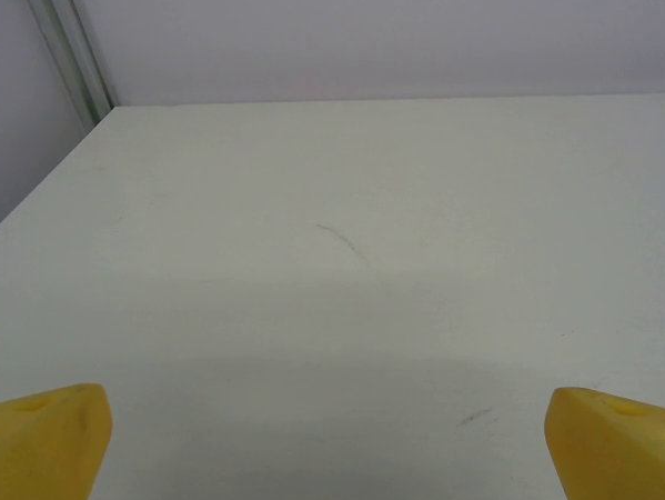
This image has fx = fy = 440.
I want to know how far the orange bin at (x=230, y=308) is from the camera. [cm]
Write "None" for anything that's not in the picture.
None
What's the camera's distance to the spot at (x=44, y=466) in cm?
About 7.3 cm.
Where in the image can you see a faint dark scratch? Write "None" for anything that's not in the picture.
(x=343, y=240)
